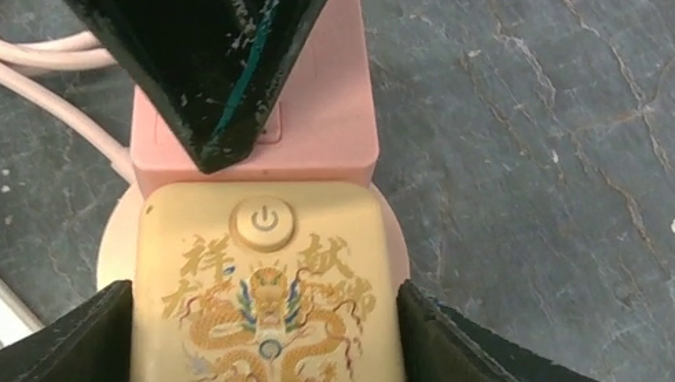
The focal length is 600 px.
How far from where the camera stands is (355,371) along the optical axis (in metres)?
0.12

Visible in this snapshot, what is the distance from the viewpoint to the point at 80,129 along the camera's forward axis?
0.714 ft

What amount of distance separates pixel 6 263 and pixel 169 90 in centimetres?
13.6

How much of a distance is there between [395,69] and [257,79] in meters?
0.16

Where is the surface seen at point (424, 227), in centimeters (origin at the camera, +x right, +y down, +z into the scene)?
(3.3, 1.5, 23.6)

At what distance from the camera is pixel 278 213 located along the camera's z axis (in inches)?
5.10

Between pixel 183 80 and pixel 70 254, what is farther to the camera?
pixel 70 254

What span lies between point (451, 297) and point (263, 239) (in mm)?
118

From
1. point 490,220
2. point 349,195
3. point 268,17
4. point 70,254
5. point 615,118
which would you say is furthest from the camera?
point 615,118

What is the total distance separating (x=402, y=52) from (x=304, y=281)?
0.17 metres

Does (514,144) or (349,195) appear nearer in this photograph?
(349,195)

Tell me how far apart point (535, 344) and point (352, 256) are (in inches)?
4.76

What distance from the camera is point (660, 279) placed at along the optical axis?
242mm

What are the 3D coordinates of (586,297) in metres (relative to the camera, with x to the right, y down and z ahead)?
(0.093, 0.041, 0.234)

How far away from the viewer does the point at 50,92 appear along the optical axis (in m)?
0.22

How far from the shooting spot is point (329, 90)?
0.488ft

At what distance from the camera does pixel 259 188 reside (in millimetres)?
135

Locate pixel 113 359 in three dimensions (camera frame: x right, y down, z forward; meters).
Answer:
(-0.047, 0.035, 0.118)

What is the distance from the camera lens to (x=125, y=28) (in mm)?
98

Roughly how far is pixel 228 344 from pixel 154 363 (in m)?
0.02

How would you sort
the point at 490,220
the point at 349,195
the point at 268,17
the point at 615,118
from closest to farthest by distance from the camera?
1. the point at 268,17
2. the point at 349,195
3. the point at 490,220
4. the point at 615,118

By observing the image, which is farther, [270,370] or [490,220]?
[490,220]

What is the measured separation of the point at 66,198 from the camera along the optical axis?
0.716ft
